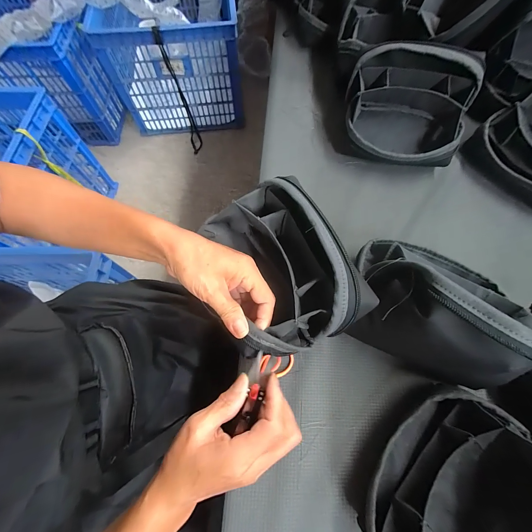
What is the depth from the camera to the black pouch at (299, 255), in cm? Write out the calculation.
Opposite edges: (242, 196), (334, 336)
True size across the line of sight ~ 16.2 cm
Apparent size = sqrt((334 - 242)**2 + (336 - 196)**2) = 168 px
Focal length ~ 250 px
Distance = focal length * true size / apparent size = 250 * 16.2 / 168 = 24.1 cm
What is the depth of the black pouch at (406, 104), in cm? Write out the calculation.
Opposite edges: (346, 91), (479, 90)
True size across the line of sight ~ 18.9 cm
Apparent size = sqrt((479 - 346)**2 + (91 - 90)**2) = 133 px
Distance = focal length * true size / apparent size = 250 * 18.9 / 133 = 35.5 cm
